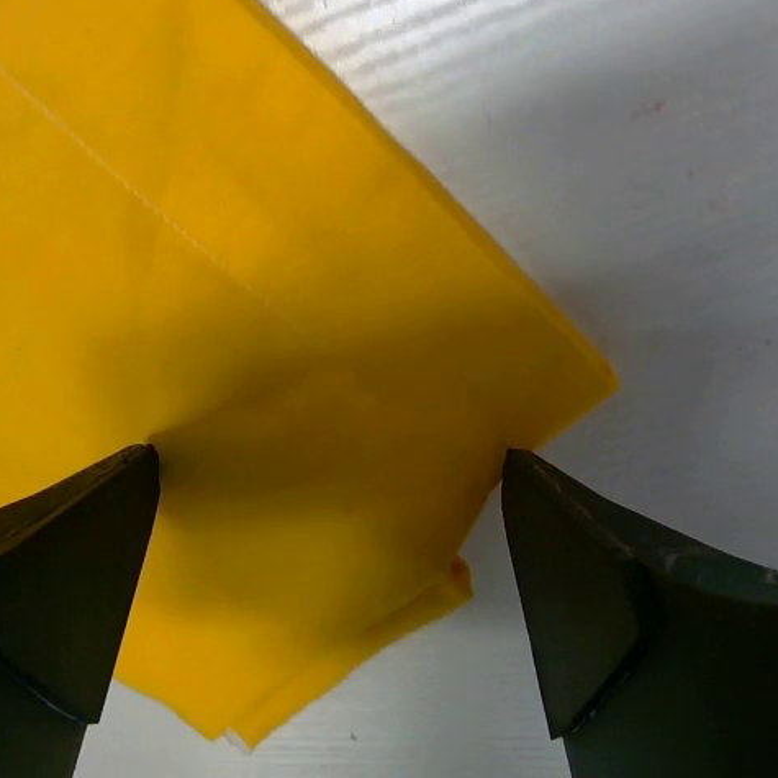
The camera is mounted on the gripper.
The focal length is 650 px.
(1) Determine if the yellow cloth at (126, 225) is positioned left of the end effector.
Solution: yes
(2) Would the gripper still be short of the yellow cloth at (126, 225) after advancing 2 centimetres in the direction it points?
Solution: yes
